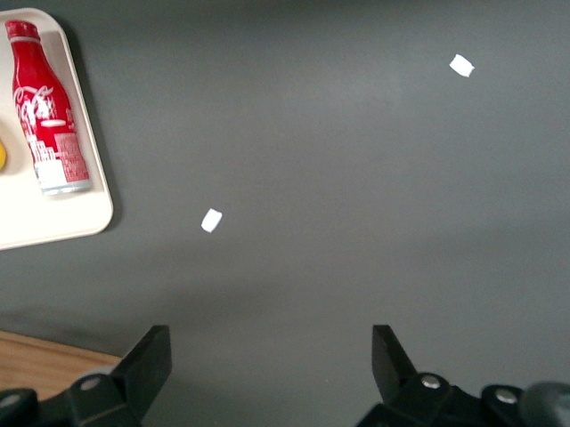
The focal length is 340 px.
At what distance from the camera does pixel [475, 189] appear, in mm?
466 mm
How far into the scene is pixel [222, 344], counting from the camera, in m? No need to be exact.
0.49 m
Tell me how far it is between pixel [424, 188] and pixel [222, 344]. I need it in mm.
357 mm
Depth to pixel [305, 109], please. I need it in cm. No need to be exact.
43 cm
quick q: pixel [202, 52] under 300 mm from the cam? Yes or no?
No
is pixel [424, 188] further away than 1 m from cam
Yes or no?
No
